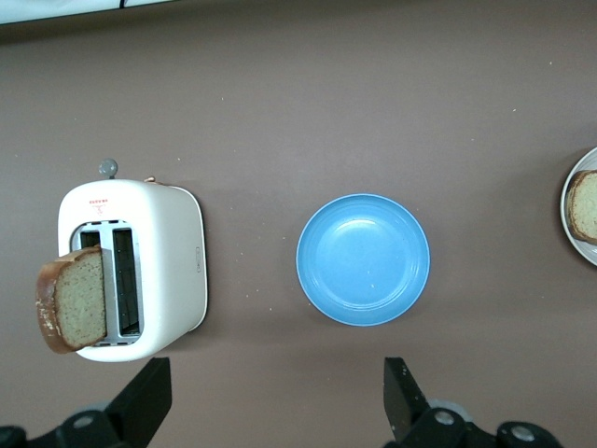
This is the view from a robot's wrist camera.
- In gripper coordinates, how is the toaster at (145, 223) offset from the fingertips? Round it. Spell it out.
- Eighteen centimetres to the left, four centimetres up and twenty-seven centimetres forward.
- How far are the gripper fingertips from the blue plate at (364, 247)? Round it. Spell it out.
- Forty-one centimetres.
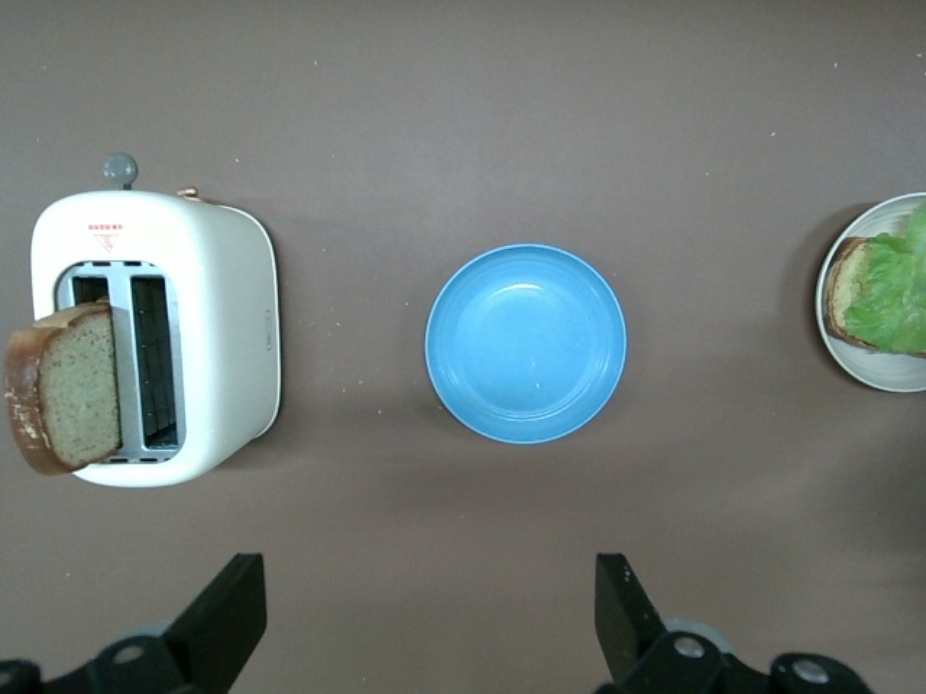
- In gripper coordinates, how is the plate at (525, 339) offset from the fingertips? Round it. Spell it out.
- Seven centimetres to the right, four centimetres up and forty-one centimetres forward.
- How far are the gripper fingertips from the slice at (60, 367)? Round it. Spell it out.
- Thirty-two centimetres.
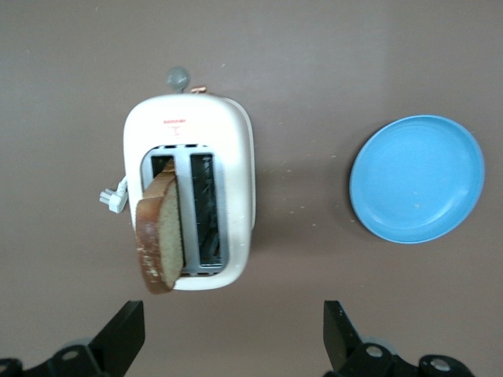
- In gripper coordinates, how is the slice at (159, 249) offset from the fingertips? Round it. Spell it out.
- Seven centimetres to the left, zero centimetres up and ten centimetres forward.
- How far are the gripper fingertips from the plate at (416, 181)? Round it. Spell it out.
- Forty-one centimetres.
